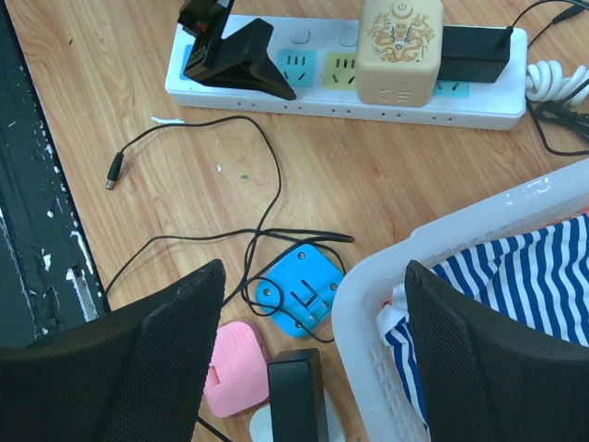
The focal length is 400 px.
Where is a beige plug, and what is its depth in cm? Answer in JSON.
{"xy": [399, 34], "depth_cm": 26.4}
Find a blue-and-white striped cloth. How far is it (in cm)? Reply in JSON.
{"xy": [559, 276], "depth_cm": 25.5}
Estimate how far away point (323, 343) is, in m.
0.320
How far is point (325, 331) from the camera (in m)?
0.322
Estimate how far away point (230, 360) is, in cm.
31.0
